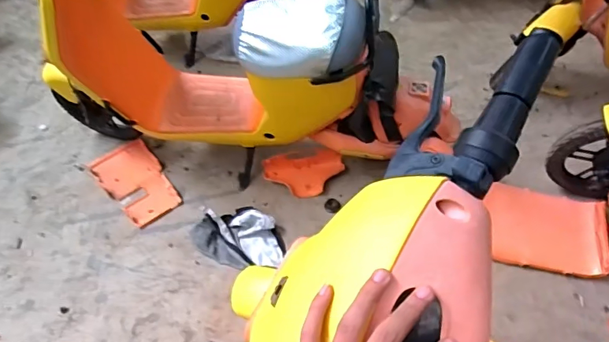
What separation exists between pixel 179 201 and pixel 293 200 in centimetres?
42.2

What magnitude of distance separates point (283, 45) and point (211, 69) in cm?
107.2

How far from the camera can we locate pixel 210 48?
2150 millimetres

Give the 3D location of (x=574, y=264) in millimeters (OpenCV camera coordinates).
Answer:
(805, 279, 1360)

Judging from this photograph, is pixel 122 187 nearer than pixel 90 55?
No

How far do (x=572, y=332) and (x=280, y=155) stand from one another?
106.6cm

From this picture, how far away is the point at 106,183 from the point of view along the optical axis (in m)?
1.744

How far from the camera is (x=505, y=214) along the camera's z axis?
149.9 cm

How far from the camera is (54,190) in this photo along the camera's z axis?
1.733m

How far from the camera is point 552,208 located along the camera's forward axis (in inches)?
58.62

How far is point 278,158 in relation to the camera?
169.0 cm

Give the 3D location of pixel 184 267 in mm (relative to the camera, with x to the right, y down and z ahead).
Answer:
(-395, 317, 1501)

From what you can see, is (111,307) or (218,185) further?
(218,185)

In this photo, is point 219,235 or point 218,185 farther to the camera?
point 218,185

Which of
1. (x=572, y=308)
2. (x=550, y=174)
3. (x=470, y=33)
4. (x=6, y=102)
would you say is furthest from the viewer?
(x=470, y=33)

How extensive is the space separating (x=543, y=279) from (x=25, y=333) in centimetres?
158.9

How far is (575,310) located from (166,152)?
1499 mm

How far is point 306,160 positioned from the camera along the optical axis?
1694 millimetres

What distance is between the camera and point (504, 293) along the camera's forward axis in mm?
1329

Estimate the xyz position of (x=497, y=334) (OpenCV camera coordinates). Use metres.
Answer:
(0.540, 0.458, 1.273)

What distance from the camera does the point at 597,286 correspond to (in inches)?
52.83

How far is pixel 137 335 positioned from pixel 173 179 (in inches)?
23.53

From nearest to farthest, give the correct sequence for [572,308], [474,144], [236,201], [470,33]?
[474,144], [572,308], [236,201], [470,33]
